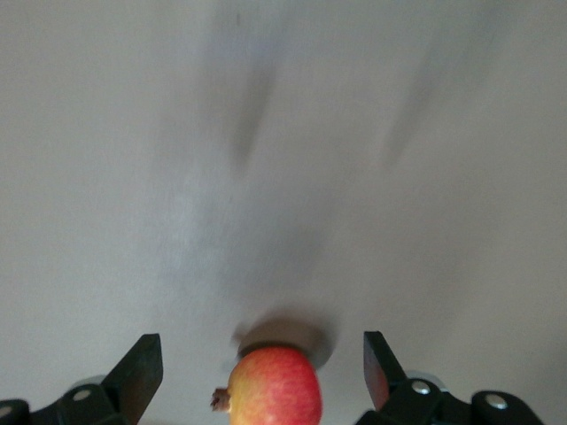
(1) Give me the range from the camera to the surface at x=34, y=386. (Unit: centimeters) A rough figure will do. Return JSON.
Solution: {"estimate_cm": 31}
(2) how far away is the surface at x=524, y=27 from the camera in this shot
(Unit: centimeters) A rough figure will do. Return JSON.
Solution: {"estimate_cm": 19}
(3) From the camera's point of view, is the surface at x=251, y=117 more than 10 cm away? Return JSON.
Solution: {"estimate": true}
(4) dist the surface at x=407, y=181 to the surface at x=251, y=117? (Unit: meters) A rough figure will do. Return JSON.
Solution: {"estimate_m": 0.11}
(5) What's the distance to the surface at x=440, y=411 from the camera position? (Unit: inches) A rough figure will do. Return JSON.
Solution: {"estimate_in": 4}
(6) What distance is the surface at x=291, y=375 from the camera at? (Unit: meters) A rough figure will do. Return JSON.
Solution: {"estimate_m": 0.25}
